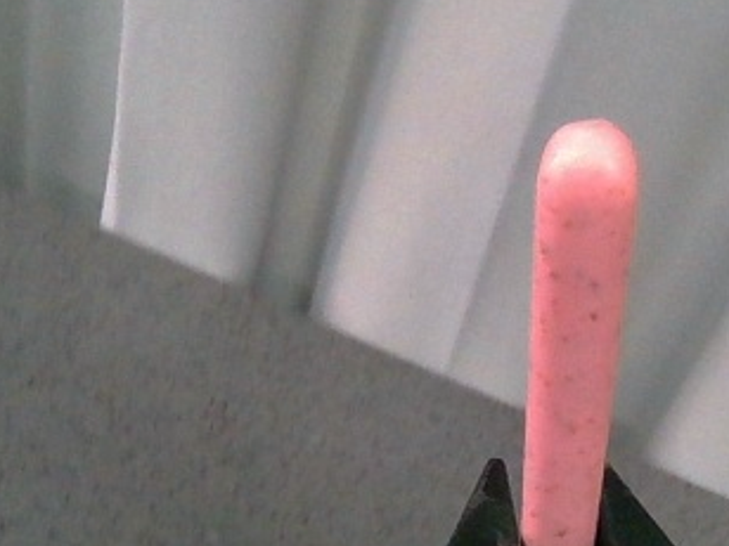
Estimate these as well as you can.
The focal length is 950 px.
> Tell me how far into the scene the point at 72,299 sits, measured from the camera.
about 0.541m
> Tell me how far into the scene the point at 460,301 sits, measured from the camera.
about 0.435m
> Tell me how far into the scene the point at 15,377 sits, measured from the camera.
about 0.491m
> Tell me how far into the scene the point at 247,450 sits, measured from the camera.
about 0.477m
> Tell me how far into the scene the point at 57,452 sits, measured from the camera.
about 0.457m
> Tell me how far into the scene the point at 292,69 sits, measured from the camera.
about 0.429m
